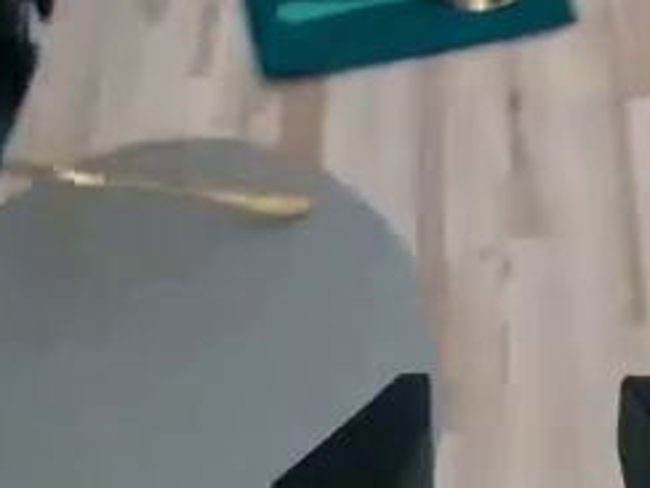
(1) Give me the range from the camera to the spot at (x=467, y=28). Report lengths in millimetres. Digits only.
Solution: 664
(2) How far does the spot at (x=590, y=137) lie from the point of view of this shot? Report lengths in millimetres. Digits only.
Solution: 602
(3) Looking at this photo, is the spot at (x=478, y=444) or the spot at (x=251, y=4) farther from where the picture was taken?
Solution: spot at (x=251, y=4)
